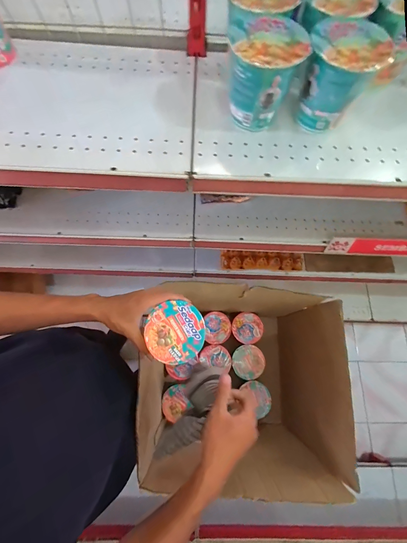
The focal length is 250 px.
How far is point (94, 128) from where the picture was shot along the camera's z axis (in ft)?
1.335

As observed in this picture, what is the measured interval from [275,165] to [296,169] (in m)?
0.034

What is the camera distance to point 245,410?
40.0 cm

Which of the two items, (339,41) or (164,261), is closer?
(339,41)

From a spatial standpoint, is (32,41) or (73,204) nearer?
(32,41)

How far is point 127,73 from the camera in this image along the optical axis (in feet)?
1.506

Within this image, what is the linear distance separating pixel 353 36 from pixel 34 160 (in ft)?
1.589

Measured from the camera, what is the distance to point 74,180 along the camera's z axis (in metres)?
0.393

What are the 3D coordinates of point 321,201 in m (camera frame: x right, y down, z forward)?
(0.302, -0.178, 0.632)

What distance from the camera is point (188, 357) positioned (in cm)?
43.4

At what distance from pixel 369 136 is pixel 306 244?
26.5cm

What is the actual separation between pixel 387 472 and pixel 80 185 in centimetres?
161.3

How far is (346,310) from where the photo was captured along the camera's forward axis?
47.71 inches

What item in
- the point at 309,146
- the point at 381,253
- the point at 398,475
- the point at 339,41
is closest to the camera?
the point at 339,41

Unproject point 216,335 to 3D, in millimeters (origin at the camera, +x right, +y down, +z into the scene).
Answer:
(42, 212, 827)

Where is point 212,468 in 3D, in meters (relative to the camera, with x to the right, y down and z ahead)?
(0.012, 0.277, 0.347)

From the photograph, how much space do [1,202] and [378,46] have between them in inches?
29.96

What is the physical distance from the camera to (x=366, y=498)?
1082 millimetres

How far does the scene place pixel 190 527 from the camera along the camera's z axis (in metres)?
0.327

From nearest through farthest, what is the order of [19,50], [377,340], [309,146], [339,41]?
[339,41]
[309,146]
[19,50]
[377,340]

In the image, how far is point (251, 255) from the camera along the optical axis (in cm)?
87.1

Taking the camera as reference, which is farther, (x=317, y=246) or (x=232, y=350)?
(x=232, y=350)

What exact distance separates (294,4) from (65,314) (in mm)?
580
